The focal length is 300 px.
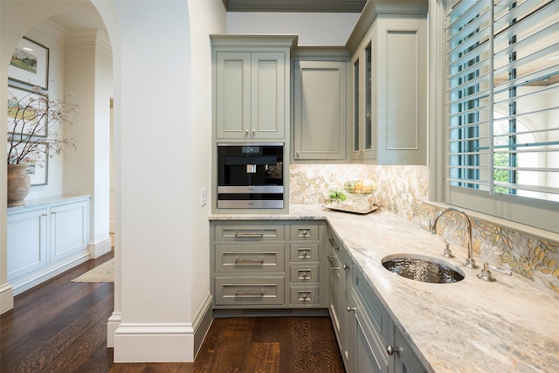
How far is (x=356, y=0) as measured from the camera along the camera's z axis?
3199 millimetres

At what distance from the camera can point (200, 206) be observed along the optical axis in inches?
91.9

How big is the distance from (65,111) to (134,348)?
3595 mm

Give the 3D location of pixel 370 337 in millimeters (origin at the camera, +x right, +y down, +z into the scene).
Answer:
(383, 634, 1263)

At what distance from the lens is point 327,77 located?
2.92 metres

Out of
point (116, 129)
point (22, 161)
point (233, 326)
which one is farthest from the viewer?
point (22, 161)

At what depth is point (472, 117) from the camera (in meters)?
1.70

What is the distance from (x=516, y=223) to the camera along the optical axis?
49.1 inches

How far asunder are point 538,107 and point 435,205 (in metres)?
0.76

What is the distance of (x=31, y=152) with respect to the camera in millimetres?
3699

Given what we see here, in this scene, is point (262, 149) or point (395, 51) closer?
point (395, 51)

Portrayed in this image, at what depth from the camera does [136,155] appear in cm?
205

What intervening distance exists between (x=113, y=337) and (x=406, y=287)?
210cm

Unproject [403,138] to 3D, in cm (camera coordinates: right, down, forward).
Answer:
(90, -35, 220)

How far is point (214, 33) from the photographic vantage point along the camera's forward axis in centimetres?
268

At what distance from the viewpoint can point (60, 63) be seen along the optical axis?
414cm

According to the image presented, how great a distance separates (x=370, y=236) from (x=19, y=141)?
4050 mm

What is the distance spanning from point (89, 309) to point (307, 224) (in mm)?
2194

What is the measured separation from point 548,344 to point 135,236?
84.0 inches

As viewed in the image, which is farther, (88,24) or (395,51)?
(88,24)

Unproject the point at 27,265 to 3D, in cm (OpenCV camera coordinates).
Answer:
(-273, 85, 326)

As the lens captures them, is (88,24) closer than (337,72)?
No

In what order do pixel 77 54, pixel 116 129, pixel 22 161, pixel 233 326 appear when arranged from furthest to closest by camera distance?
pixel 77 54 → pixel 22 161 → pixel 233 326 → pixel 116 129
